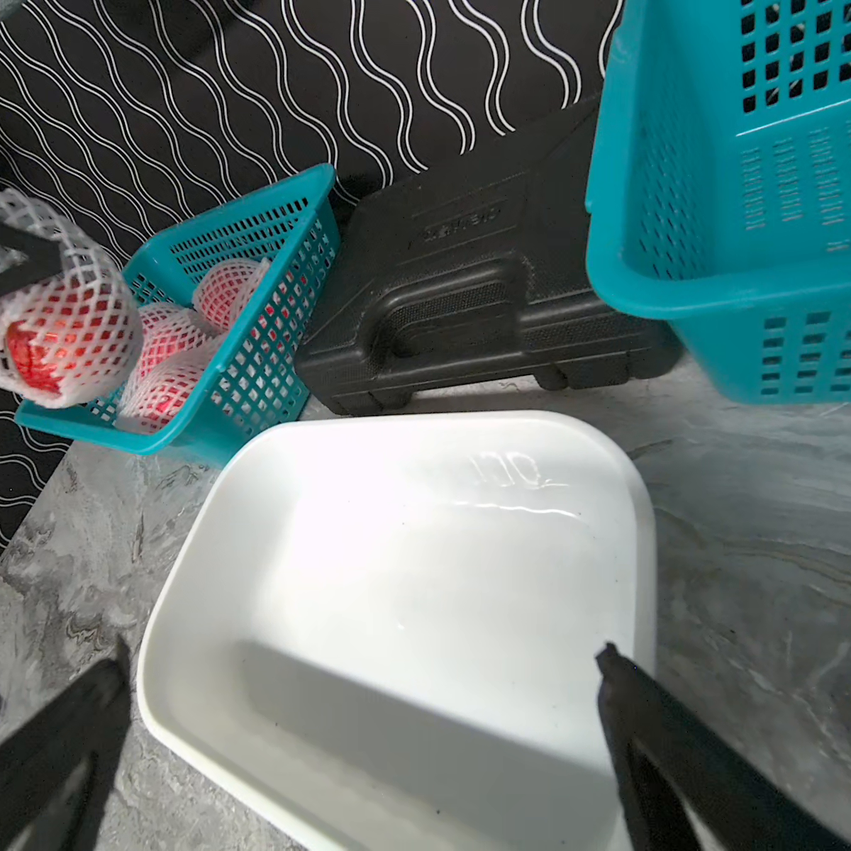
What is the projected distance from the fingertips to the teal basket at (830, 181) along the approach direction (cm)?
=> The teal basket at (830, 181) is 21.9 cm ahead.
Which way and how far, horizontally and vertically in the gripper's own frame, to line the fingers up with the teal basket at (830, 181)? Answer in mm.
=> You'd move 246 mm to the right and 79 mm up.
